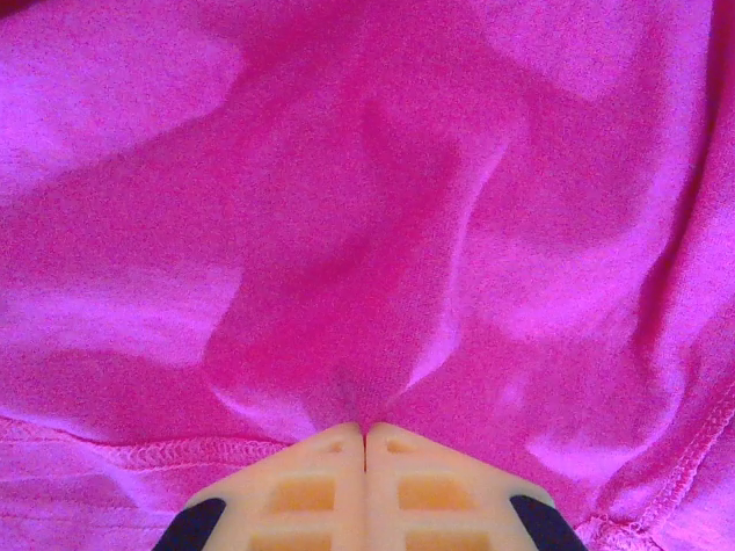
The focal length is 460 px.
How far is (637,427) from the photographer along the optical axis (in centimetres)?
12.5

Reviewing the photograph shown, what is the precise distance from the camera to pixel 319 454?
0.076 meters

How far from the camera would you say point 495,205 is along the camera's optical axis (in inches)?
4.17

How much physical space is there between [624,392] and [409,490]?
83 millimetres

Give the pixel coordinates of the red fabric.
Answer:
(380,229)

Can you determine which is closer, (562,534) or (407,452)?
(562,534)

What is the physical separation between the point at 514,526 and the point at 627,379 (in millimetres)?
86

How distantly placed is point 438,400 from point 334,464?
0.051 meters

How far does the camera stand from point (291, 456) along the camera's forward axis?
0.246ft

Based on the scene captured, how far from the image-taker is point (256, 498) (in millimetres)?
64

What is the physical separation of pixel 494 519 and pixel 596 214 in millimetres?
75

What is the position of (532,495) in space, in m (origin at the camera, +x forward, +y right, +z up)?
(0.064, 0.023, -0.031)

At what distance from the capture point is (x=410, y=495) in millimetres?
72

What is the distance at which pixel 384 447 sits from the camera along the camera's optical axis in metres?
0.079

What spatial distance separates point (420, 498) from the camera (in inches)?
2.86

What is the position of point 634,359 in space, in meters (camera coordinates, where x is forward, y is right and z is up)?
(0.124, 0.073, -0.023)
